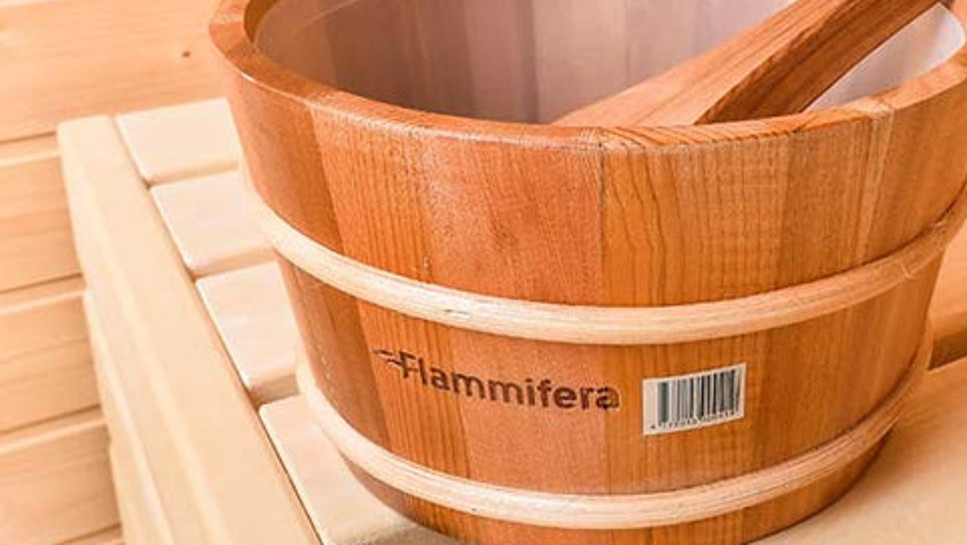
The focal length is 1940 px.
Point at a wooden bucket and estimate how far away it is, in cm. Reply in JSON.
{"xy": [598, 238], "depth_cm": 56.5}
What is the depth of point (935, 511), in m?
0.679
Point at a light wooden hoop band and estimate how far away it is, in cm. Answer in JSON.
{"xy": [614, 318], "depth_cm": 57.5}
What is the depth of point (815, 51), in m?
0.667
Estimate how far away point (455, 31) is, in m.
0.771
